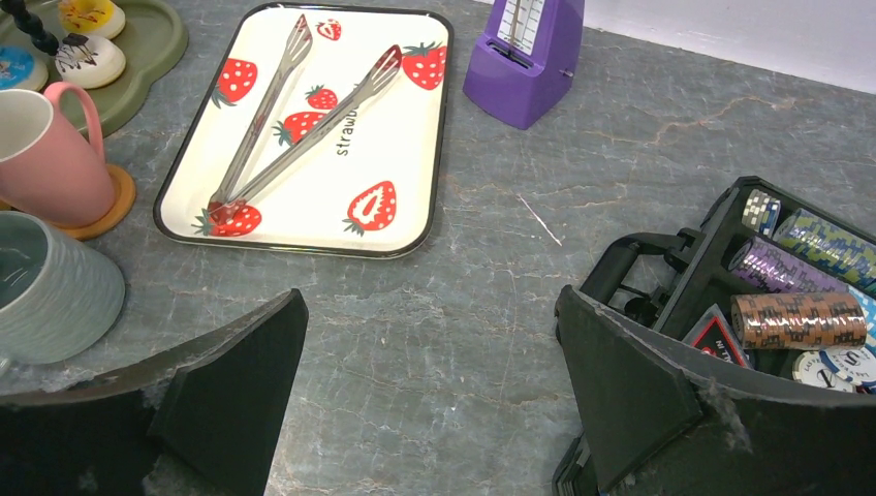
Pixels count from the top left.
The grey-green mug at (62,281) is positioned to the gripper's left.
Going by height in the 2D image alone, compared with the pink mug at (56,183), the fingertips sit lower.
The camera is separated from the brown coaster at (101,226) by 41.8 centimetres.
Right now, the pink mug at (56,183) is 38.3 centimetres from the gripper tips.
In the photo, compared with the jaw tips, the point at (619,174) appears higher.
